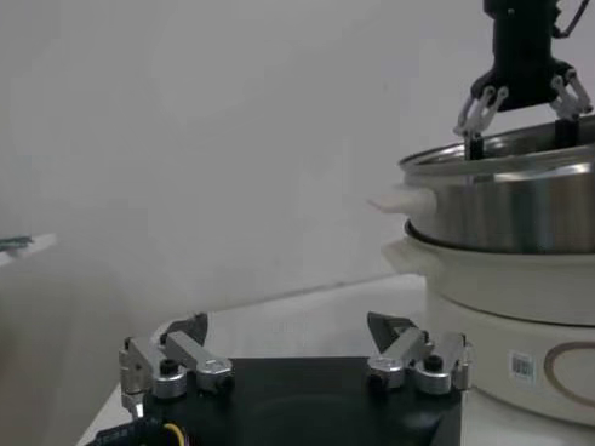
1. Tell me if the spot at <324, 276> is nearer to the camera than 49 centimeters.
No.
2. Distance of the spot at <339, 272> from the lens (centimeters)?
Close to 73.3 centimeters.
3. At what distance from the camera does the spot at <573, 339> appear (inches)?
It's about 11.8 inches away.
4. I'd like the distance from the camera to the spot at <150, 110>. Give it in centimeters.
Looks like 66.3 centimeters.
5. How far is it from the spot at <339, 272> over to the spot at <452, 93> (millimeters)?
My estimate is 354 millimeters.
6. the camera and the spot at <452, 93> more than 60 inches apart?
No.
